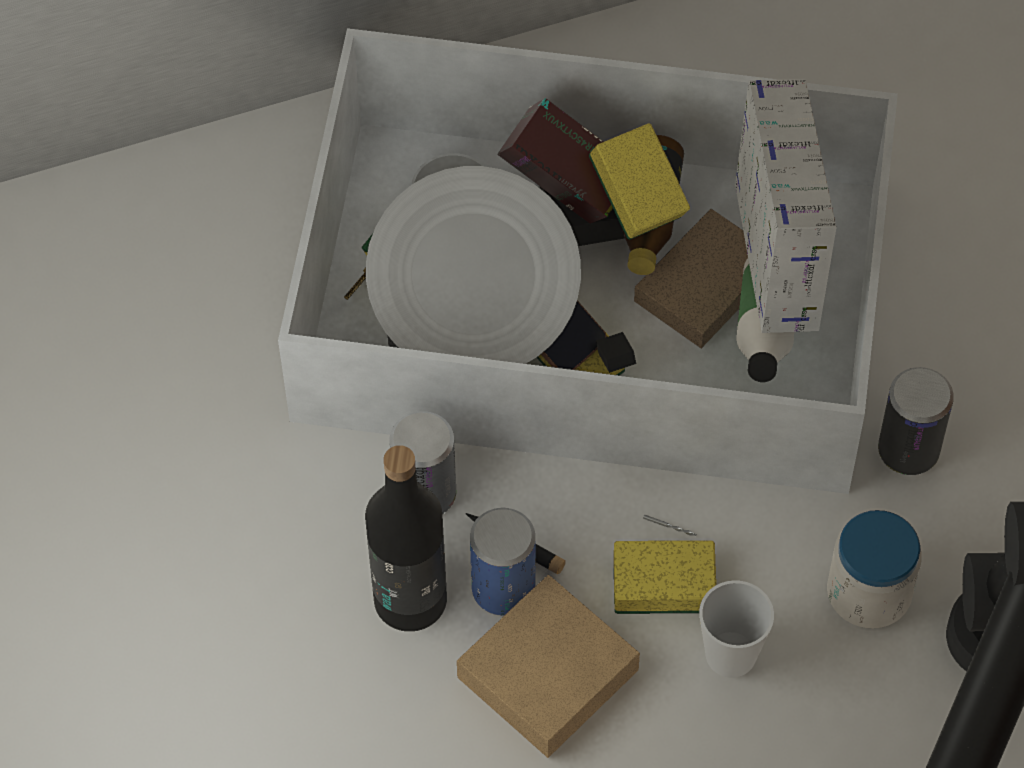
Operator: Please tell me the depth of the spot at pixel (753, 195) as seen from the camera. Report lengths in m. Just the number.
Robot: 3.05
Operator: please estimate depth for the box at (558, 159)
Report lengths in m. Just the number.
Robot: 3.13
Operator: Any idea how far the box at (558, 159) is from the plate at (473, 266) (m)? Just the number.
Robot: 0.15
